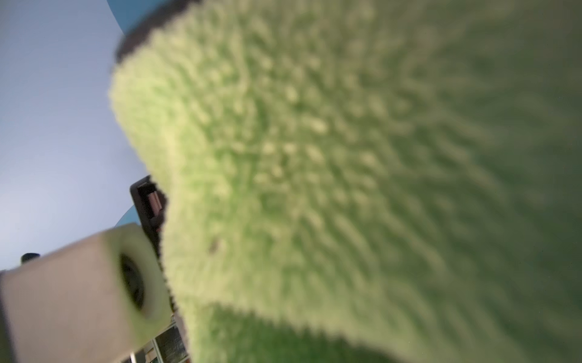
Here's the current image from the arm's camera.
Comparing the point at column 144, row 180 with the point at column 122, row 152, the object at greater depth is the point at column 122, row 152.
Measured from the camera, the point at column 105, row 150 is 55.7 centimetres away.
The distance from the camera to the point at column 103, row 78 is 51.5 centimetres.
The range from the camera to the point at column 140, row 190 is 12.3 centimetres.
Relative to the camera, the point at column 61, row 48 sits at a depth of 45.9 centimetres.
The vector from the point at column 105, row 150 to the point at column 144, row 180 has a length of 60.3 centimetres.
